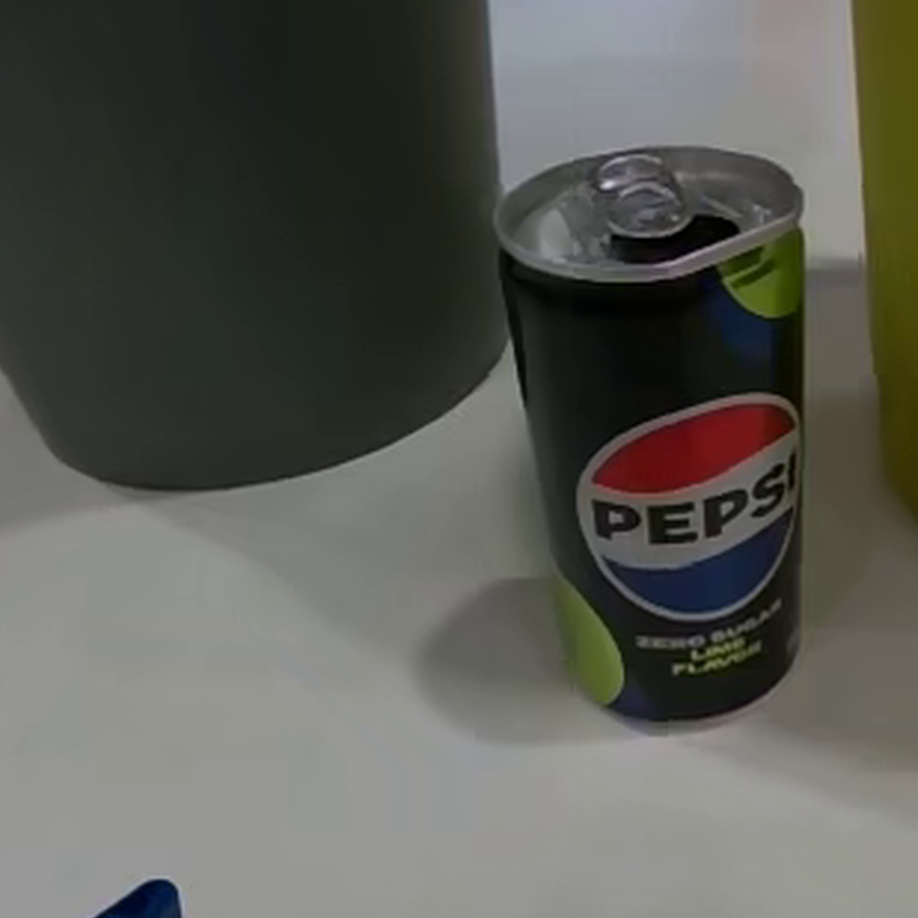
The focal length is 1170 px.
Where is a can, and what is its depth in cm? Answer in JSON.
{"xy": [658, 343], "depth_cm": 18.6}
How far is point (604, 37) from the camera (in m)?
0.650
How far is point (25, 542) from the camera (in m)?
0.319
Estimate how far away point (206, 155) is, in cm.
27.1
